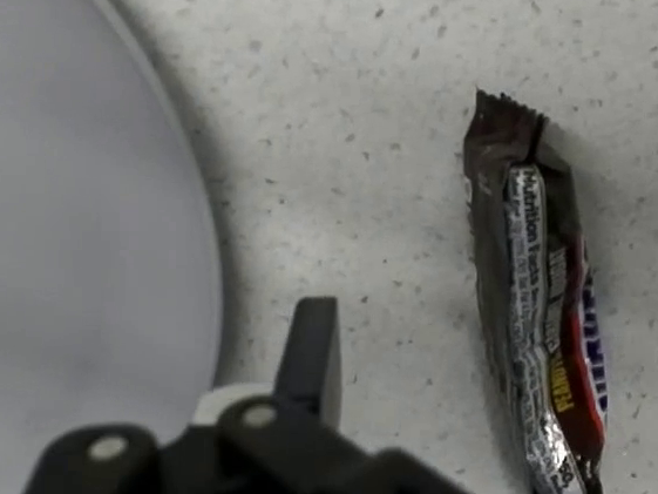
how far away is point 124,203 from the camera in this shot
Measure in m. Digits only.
0.238
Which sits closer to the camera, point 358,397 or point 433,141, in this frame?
point 433,141
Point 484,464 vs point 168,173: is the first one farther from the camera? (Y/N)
Y
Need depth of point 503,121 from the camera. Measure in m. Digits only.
0.217
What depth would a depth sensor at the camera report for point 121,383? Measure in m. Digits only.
0.265
